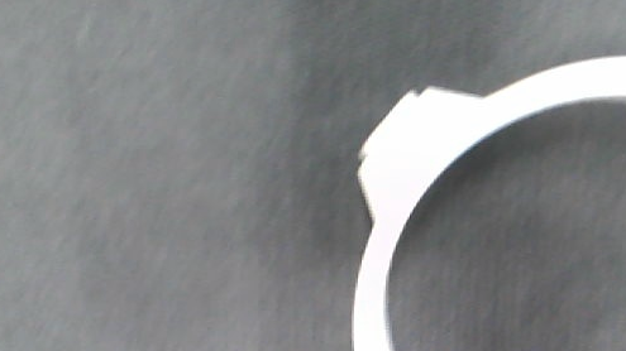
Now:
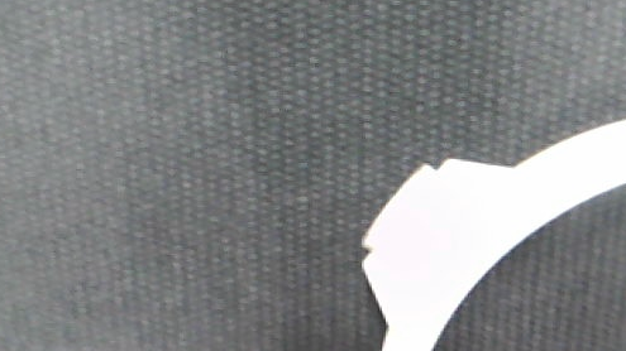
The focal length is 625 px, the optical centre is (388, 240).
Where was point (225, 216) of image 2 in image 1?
[268, 135]
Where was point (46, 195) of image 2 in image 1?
[139, 117]
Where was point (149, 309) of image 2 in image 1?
[208, 208]
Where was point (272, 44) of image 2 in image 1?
[309, 6]
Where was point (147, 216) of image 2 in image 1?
[211, 134]
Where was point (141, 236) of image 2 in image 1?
[206, 150]
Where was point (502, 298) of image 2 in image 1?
[475, 201]
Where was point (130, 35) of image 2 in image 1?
[209, 0]
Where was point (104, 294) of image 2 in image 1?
[175, 195]
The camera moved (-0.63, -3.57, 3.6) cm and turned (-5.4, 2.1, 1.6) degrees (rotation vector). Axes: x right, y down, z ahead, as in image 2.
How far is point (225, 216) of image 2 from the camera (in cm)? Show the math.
In image 1: (268, 135)
Lens distortion: small
With the camera's turn undone = (268, 135) rotated by (5.4, -2.1, -1.6) degrees = (238, 76)
Parallax in y = 76 − 216 = -140 px
Pixels from centre = 76 − 240 = -164 px
Depth = (focal length × move down − pixels from centre × move ahead) ÷ parallax = (625 × (-3.57) − (-164) × 3.6) ÷ (-140) = (-2231.25 − (-590.4)) ÷ (-140) = -1640.85 ÷ (-140) = 11.7 cm
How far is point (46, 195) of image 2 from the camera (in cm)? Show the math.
In image 1: (139, 117)
Lens distortion: small
With the camera's turn undone = (139, 117) rotated by (5.4, -2.1, -1.6) degrees = (102, 60)
Parallax in y = 60 − 195 = -135 px
Pixels from centre = 60 − 240 = -180 px
Depth = (focal length × move down − pixels from centre × move ahead) ÷ parallax = (625 × (-3.57) − (-180) × 3.6) ÷ (-135) = (-2231.25 − (-648)) ÷ (-135) = -1583.25 ÷ (-135) = 11.7 cm
